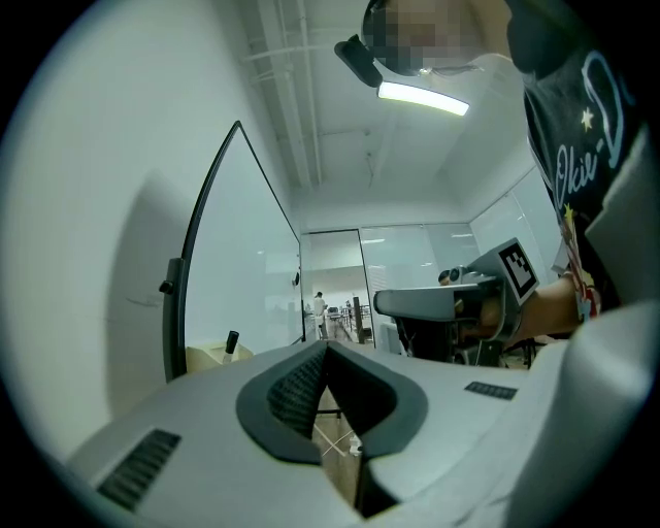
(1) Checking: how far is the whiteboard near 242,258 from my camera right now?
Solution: About 47.7 cm.
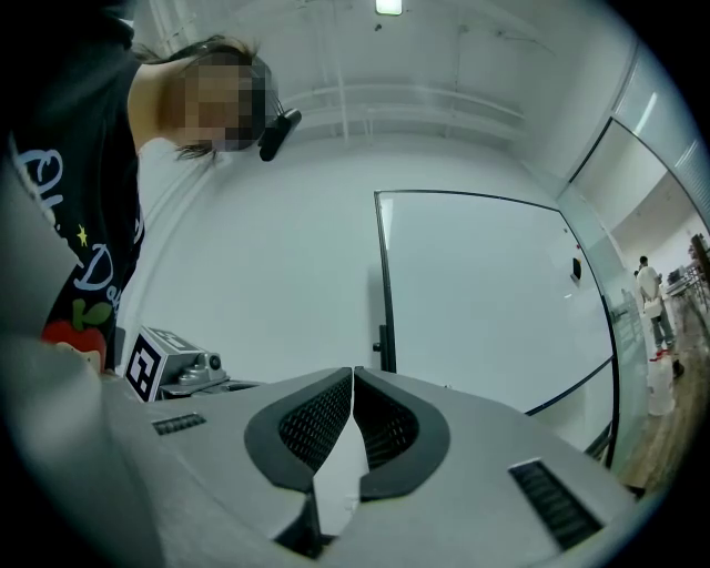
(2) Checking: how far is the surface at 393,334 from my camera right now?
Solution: About 41.0 cm.
